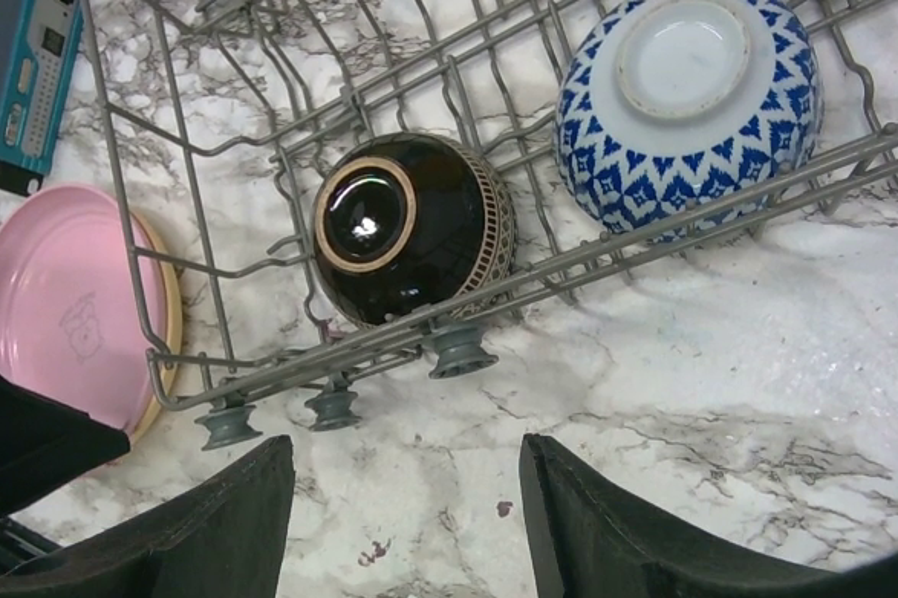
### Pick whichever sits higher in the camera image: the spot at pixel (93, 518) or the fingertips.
the fingertips

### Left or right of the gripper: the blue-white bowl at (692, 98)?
right

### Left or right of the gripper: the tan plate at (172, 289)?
left

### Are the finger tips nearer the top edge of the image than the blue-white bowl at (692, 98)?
no

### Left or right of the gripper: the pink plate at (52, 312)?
left

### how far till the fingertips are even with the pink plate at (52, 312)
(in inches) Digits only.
9.4

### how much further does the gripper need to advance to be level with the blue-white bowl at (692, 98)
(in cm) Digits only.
14.6

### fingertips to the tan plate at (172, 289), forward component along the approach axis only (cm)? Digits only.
20.8

